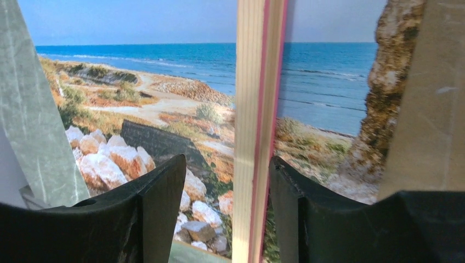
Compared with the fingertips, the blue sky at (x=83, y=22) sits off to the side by 12 centimetres left.
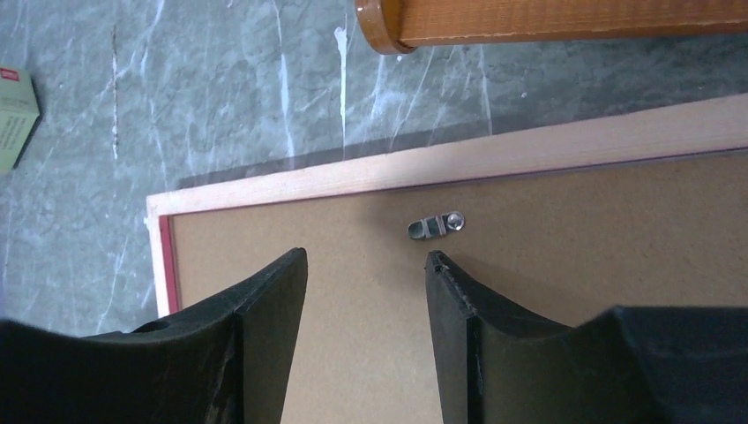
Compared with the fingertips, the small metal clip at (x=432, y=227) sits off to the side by 3 centimetres right.
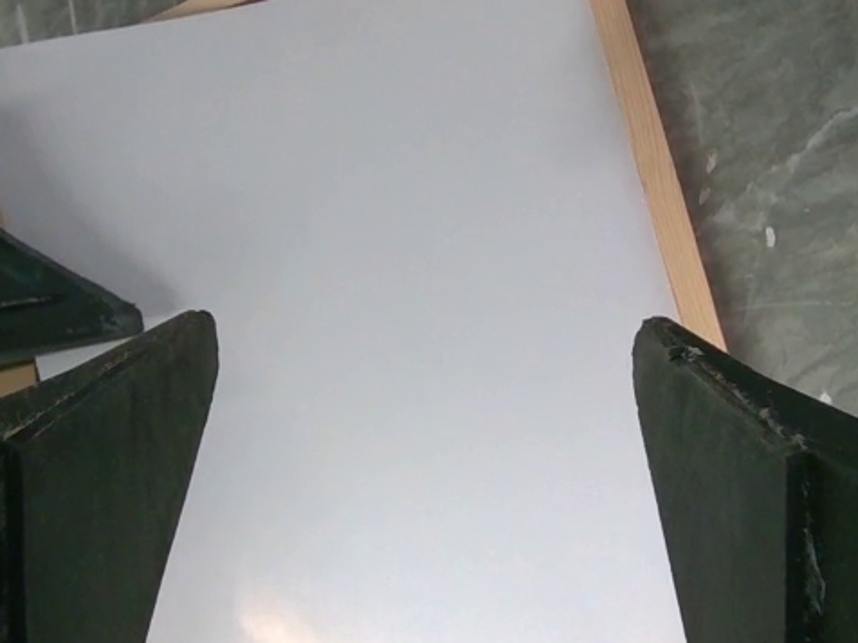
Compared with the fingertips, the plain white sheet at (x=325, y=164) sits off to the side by 6 centimetres left.
